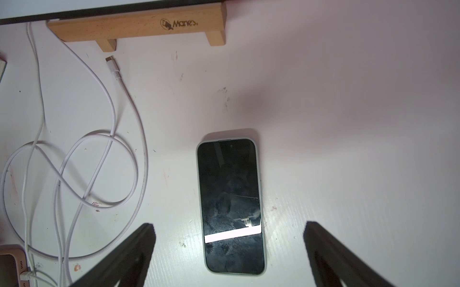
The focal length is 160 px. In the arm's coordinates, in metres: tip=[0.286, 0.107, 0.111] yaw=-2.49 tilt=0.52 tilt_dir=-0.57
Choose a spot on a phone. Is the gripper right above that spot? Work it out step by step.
Phone: pixel (226, 157)
Where the gripper would land: (244, 190)
Offset right in the image: about -0.021 m
Offset up in the image: about 0.035 m
Image right, in the arm's axes = (cos(yaw), sin(yaw)) = (cos(-2.49), sin(-2.49)) = (-0.795, -0.606)
Image up, in the arm's axes = (-sin(yaw), cos(yaw)) = (0.606, -0.795)
Move = offset right * image right + offset up * image up = -0.021 * (-0.795, -0.606) + 0.035 * (0.606, -0.795) = (0.038, -0.015) m
Goal = tip + move = (0.286, 0.107) + (0.038, -0.015) = (0.324, 0.092) m
Distance to move = sqrt(0.038^2 + (-0.015)^2) = 0.041 m
Lined up (within 0.02 m)? 0.041 >= 0.02, so no
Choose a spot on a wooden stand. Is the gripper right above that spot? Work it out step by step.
Wooden stand: pixel (205, 17)
Where the gripper would land: (244, 190)
Offset right in the image: about -0.031 m
Offset up in the image: about 0.158 m
Image right, in the arm's axes = (cos(yaw), sin(yaw)) = (cos(-2.49), sin(-2.49)) = (-0.795, -0.606)
Image up, in the arm's axes = (-sin(yaw), cos(yaw)) = (0.606, -0.795)
Move = offset right * image right + offset up * image up = -0.031 * (-0.795, -0.606) + 0.158 * (0.606, -0.795) = (0.120, -0.107) m
Goal = tip + move = (0.286, 0.107) + (0.120, -0.107) = (0.406, 0.000) m
Distance to move = sqrt(0.120^2 + (-0.107)^2) = 0.161 m
Lined up (within 0.02 m)? 0.161 >= 0.02, so no
